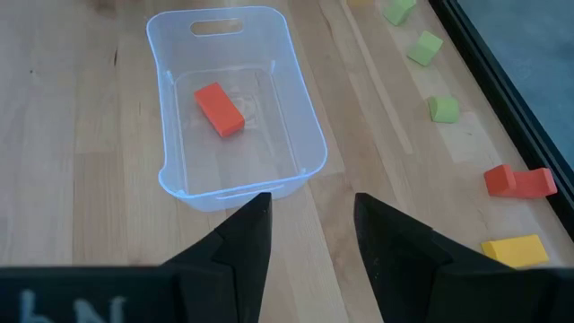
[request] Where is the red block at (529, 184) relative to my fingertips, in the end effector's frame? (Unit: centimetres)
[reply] In the end effector's frame, the offset from the fingertips to the red block at (529, 184) is 27.6 cm to the right, 8.8 cm down and 21.4 cm forward.
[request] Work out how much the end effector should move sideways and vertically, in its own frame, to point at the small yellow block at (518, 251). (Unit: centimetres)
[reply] Move the gripper 24.0 cm to the right and 14.3 cm down.
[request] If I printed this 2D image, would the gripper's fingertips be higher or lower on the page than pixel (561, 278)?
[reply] The gripper's fingertips are higher in the 2D image.
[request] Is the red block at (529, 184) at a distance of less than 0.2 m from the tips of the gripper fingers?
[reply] No.
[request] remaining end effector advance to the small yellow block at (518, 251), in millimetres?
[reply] About 162 mm.
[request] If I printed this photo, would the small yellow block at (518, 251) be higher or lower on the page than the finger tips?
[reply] In the photo, the small yellow block at (518, 251) appears lower than the finger tips.
